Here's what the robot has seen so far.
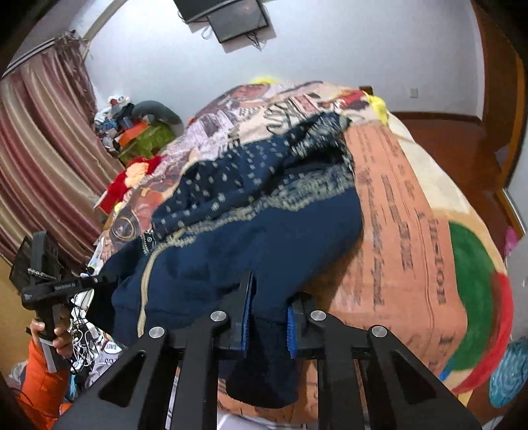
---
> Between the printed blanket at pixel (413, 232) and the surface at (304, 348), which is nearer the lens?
That's the surface at (304, 348).
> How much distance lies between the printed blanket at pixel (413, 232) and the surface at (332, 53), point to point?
I get 163.5 cm.
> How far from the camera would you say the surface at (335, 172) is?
Approximately 27.6 cm.
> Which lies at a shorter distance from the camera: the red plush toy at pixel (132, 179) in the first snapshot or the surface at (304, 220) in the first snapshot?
The surface at (304, 220) in the first snapshot is the nearer one.
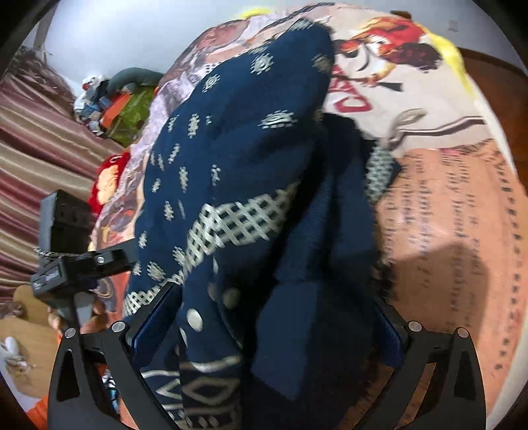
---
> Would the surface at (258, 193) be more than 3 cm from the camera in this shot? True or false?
True
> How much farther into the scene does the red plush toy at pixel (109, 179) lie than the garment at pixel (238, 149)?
It's 48.7 cm farther away.
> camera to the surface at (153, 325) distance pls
Close to 7.0 cm.
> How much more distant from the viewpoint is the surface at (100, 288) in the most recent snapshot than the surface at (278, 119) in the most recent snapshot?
The gap is 30.1 cm.
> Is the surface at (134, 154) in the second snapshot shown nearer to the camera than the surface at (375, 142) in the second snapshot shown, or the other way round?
The surface at (375, 142) in the second snapshot shown is in front.
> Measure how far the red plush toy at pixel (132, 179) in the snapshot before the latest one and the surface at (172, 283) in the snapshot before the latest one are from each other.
Approximately 76.7 cm.
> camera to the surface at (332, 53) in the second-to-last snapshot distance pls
Looks like 107.6 cm.
